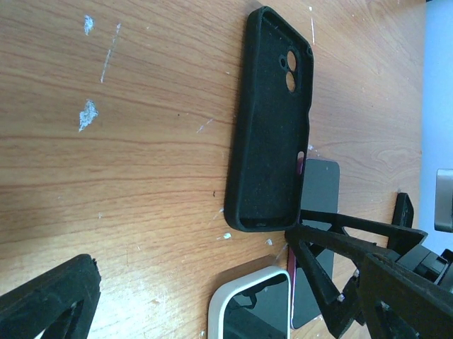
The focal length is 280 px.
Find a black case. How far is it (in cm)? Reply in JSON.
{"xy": [263, 192], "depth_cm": 19.7}
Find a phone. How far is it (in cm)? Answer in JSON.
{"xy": [321, 181], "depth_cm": 26.4}
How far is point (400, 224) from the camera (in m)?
0.45
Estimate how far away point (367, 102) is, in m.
0.35
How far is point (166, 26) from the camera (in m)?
0.14
